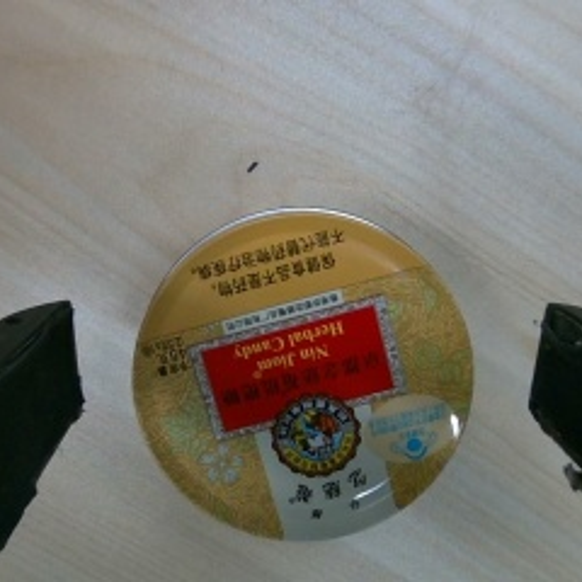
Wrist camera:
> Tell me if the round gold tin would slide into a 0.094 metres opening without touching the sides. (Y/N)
Y
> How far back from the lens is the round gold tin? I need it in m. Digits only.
0.107
